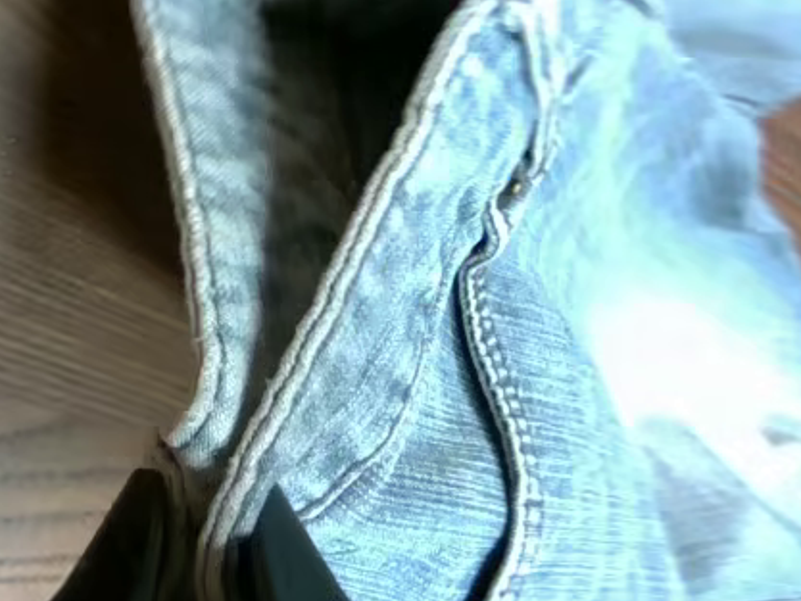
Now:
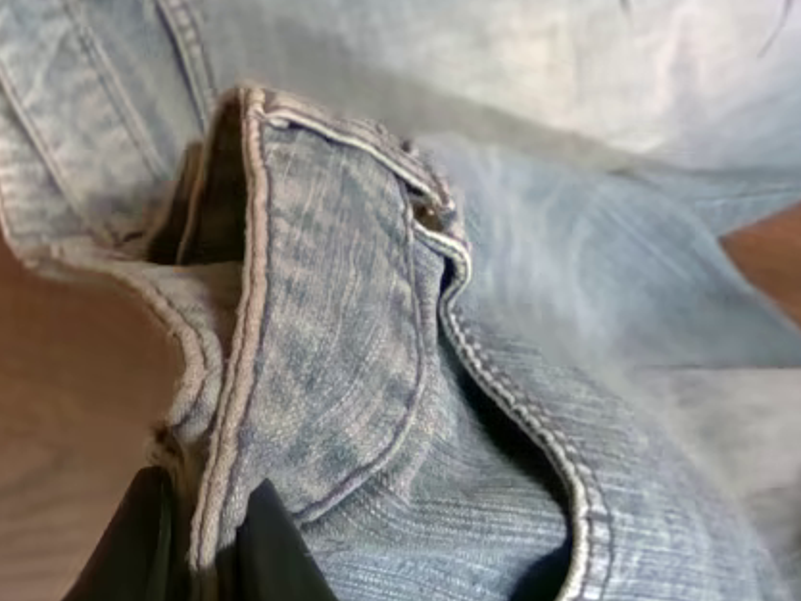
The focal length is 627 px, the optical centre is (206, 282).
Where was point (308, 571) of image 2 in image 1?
on the gripper
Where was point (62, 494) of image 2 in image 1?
out of view
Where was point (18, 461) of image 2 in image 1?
out of view
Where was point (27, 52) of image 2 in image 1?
out of view
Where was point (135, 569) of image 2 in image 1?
on the gripper
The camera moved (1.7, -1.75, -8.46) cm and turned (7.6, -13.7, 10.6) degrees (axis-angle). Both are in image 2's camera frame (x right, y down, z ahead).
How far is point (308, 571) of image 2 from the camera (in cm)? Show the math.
Match in image 1: it moves with the camera, so can't triangulate
Depth ≈ 6.4 cm
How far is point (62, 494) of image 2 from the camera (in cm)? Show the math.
Match in image 1: out of view, so can't triangulate
Depth ≈ 26.5 cm
